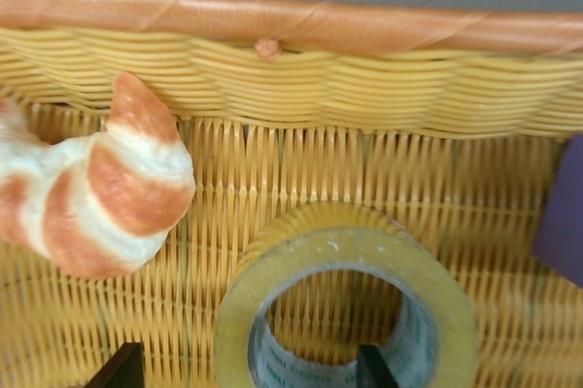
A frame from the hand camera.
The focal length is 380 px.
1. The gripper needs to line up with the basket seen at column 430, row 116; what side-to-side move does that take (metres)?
Should be 0.08 metres right.
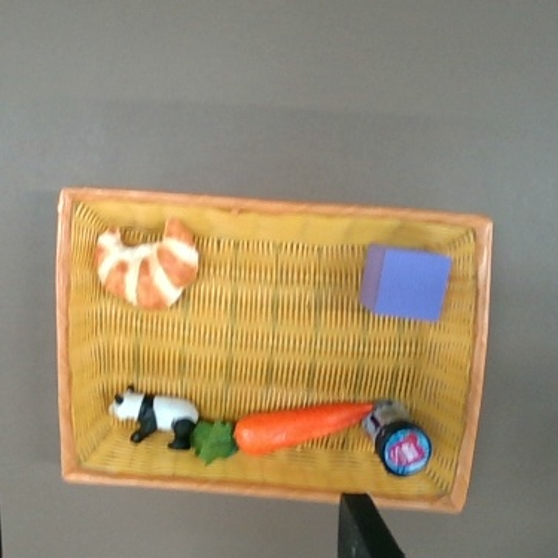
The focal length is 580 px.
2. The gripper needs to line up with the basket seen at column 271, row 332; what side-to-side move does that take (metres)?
Should be 0.08 metres right.
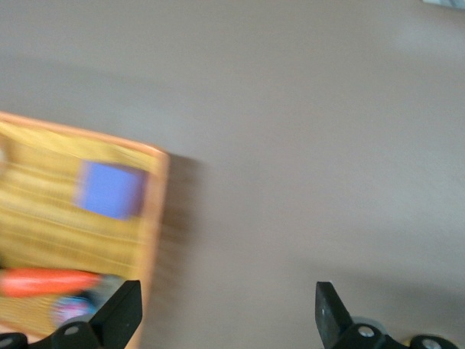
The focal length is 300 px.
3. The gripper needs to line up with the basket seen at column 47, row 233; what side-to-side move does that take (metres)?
Should be 0.29 metres left.
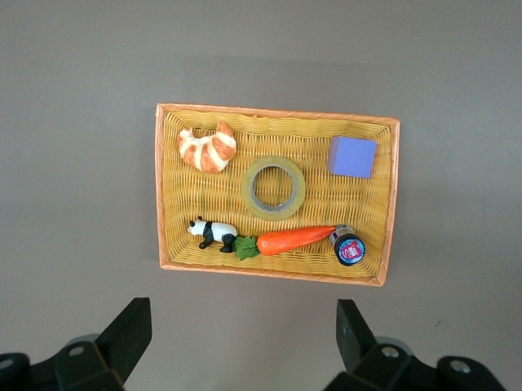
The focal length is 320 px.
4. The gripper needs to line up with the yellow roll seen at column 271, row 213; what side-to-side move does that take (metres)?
Should be 0.02 metres right.
